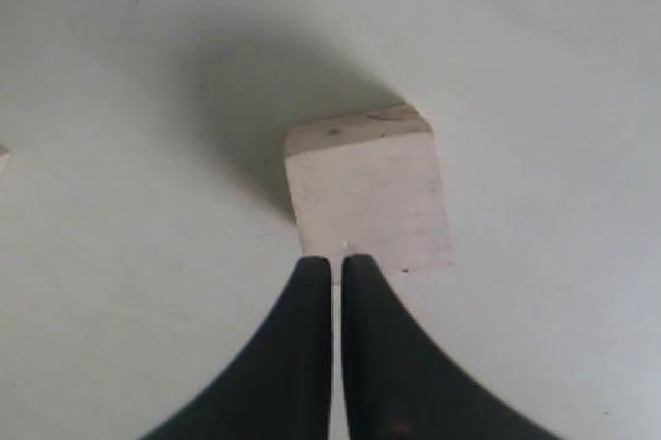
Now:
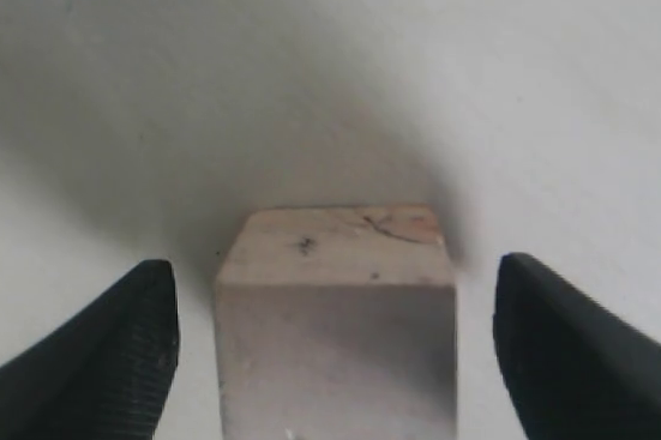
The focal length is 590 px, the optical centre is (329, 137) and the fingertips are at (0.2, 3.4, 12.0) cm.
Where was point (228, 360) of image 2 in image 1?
[299, 201]
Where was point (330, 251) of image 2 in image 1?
[351, 131]
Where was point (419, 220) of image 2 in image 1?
[403, 110]
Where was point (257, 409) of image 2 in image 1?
[322, 228]
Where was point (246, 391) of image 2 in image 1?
[313, 217]
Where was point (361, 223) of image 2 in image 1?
[366, 118]
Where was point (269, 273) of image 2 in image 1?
[315, 146]
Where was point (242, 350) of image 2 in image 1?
[308, 192]
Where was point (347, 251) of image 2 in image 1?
[361, 129]
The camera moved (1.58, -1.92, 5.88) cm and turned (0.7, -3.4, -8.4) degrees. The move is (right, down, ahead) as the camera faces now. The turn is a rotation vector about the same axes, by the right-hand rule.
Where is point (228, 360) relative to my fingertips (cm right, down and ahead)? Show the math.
In image 1: (299, 201)
Lens distortion: small
With the camera's turn undone = (299, 201) rotated by (-0.7, 3.4, 8.4) degrees = (324, 206)
Disparity in y = 206 - 360 = -154 px
Pixels from centre = 206 - 137 = 69 px
Depth = (focal length · move down - pixels from centre · move ahead) / disparity = (590 · (-1.92) - 69 · 5.88) / (-154) = (-1132.8 - 405.72) / (-154) = -1538.52 / (-154) = 10.0 cm
Right of the camera = (x - centre x) · depth / focal length = (228 - 329) · 10.0 / 590 = -1.7 cm
Down from the camera = (y - centre y) · depth / focal length = (360 - 137) · 10.0 / 590 = 3.8 cm
Offset = (right, down, depth) - fingertips = (-1.7, 3.8, 10.0) - (0.2, 3.4, 12.0) = (-1.9, 0.4, -2.0) cm
If I closed now, would that point be between the fingertips? yes
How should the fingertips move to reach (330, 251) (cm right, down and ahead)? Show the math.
In image 1: (351, 131)
Lens distortion: small
With the camera's turn undone = (351, 131) rotated by (-0.7, 3.4, 8.4) degrees = (386, 144)
Disparity in y = 144 - 251 = -107 px
Pixels from centre = 144 - 137 = 7 px
Depth = (focal length · move down - pixels from centre · move ahead) / disparity = (590 · (-1.92) - 7 · 5.88) / (-107) = (-1132.8 - 41.16) / (-107) = -1173.96 / (-107) = 11.0 cm
Right of the camera = (x - centre x) · depth / focal length = (330 - 329) · 11.0 / 590 = 0.0 cm
Down from the camera = (y - centre y) · depth / focal length = (251 - 137) · 11.0 / 590 = 2.1 cm
Offset = (right, down, depth) - fingertips = (0.0, 2.1, 11.0) - (0.2, 3.4, 12.0) = (-0.2, -1.3, -1.0) cm
If I closed now, would that point be between the fingertips? maybe
